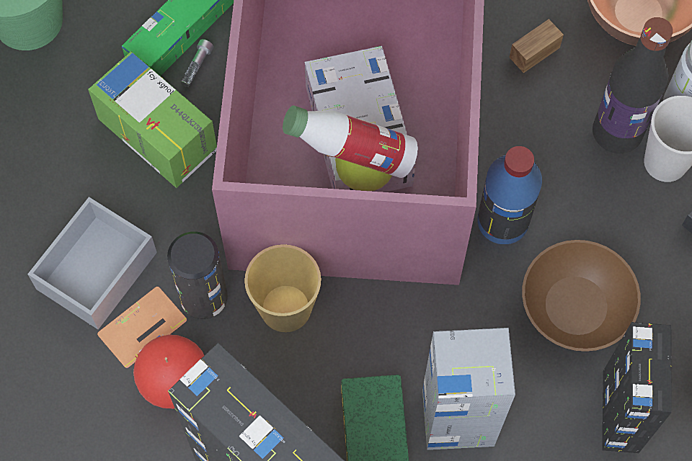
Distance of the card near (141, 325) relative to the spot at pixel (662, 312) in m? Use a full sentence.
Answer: From the spot at pixel (662, 312) to the card near (141, 325) it is 0.58 metres.
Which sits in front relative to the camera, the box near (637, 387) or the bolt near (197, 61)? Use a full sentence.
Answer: From the camera's viewpoint, the closer of the box near (637, 387) and the bolt near (197, 61) is the box.
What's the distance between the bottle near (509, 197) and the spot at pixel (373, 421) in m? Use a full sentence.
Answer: The direct distance between the bottle near (509, 197) and the spot at pixel (373, 421) works out to 0.28 metres.
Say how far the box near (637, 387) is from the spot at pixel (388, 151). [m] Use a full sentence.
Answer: The spot at pixel (388, 151) lies at a distance from the box near (637, 387) of about 0.35 metres.
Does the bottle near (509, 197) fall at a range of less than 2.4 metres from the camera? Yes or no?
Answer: yes
